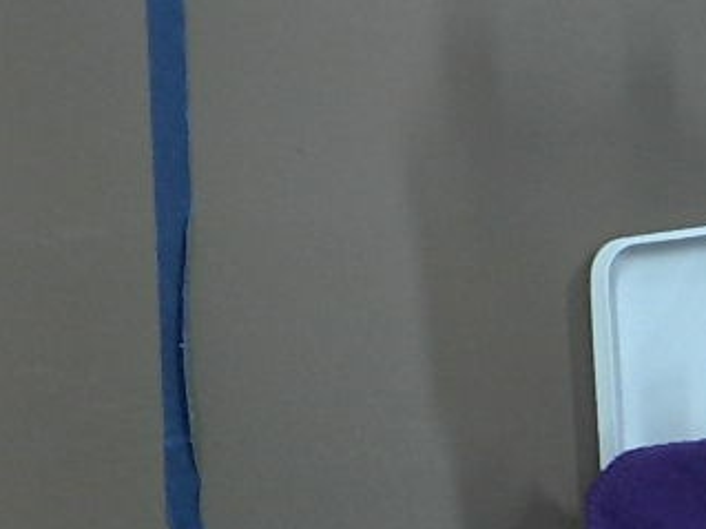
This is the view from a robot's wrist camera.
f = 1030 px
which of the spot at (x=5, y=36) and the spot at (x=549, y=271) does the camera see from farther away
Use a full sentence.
Of the spot at (x=5, y=36) and the spot at (x=549, y=271), the camera is farther from the spot at (x=549, y=271).
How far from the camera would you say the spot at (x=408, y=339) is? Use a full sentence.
The distance from the camera to the spot at (x=408, y=339) is 29.1cm.
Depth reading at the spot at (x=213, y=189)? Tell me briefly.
The spot at (x=213, y=189) lies at roughly 26.8cm from the camera.
